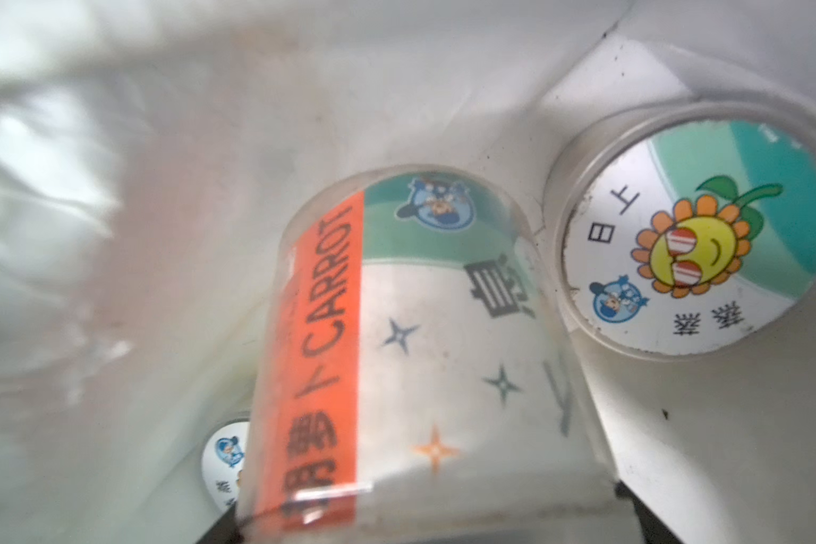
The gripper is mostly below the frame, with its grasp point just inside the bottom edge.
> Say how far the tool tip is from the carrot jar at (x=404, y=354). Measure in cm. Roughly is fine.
about 5 centimeters
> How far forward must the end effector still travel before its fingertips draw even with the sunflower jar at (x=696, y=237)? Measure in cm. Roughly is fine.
about 5 centimeters
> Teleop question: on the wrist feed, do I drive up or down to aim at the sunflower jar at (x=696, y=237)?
up
